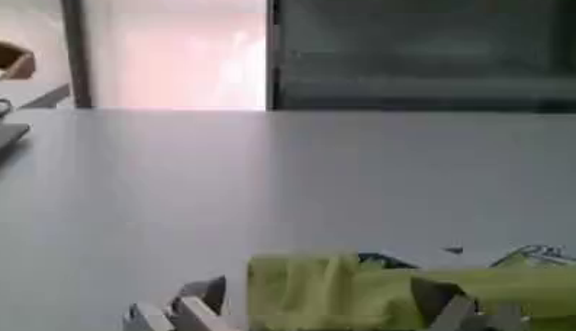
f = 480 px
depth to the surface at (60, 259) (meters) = 0.294
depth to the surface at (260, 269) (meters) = 0.271
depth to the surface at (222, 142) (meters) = 0.518
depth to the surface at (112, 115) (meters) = 0.608
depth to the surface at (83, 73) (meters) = 1.758
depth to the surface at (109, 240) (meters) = 0.316
